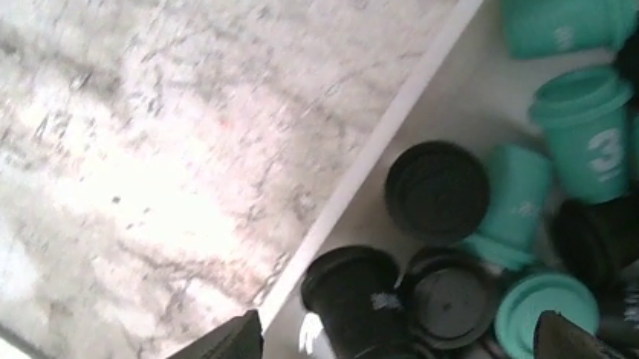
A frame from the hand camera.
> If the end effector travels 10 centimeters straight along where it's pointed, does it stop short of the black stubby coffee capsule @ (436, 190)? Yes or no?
No
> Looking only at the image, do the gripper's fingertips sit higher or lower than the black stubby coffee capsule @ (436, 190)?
Lower
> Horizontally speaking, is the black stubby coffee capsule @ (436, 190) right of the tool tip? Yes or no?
Yes
